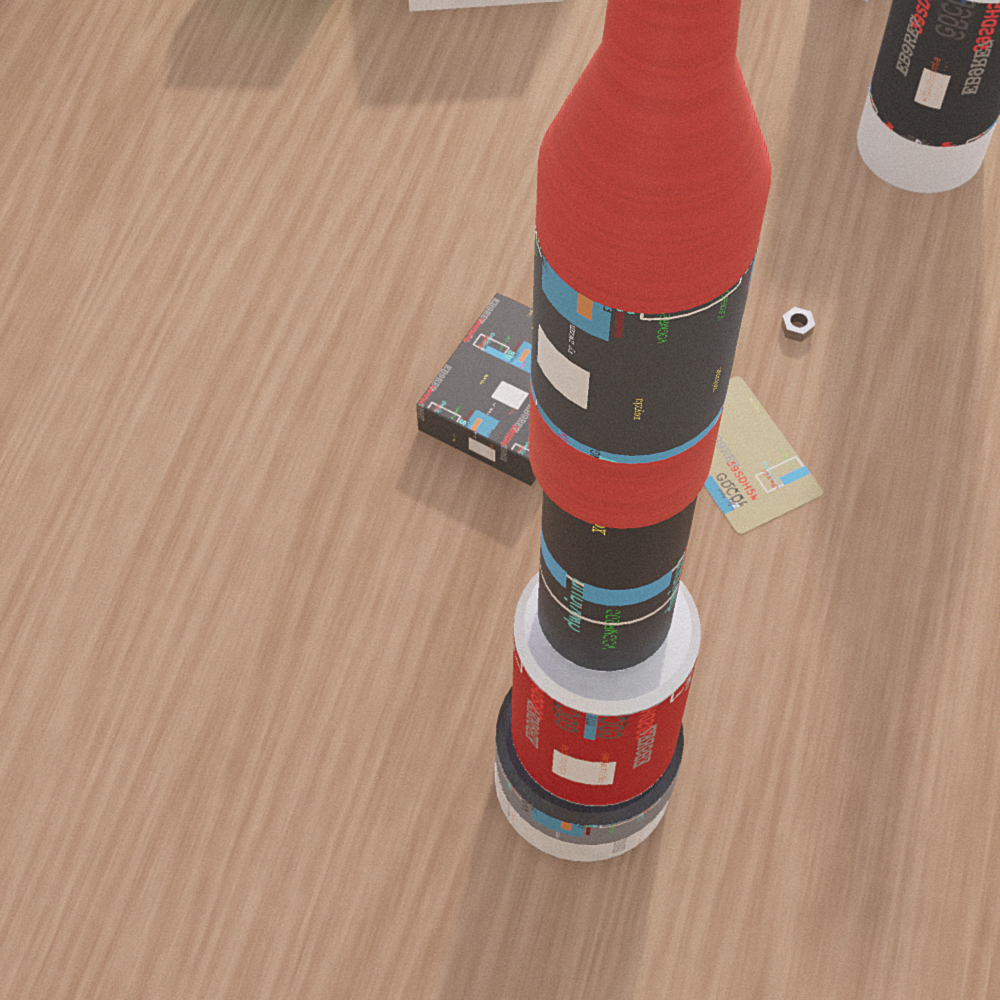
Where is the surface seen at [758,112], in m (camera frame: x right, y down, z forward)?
(0.158, -0.236, 1.051)

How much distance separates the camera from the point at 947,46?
920mm

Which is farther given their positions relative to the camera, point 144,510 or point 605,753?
point 144,510

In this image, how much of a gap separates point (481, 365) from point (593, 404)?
43.9 centimetres

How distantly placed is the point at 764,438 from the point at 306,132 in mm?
339

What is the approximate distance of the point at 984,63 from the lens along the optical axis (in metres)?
0.928

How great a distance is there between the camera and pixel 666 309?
446 mm

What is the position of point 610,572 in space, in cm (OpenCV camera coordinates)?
(3.8, 2.5, 59.2)

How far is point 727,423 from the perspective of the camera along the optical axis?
93.8 centimetres

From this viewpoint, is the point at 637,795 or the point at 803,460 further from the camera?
the point at 803,460

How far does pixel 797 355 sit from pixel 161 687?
0.391 m

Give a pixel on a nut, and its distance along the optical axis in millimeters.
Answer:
(801, 318), 969 millimeters

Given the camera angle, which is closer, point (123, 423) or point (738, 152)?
point (738, 152)

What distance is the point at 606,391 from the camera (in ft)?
1.580

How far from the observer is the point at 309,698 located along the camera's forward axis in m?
0.857

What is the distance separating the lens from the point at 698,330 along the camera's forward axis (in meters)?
0.459

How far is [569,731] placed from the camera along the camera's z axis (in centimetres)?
68.6

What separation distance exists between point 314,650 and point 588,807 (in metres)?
0.185
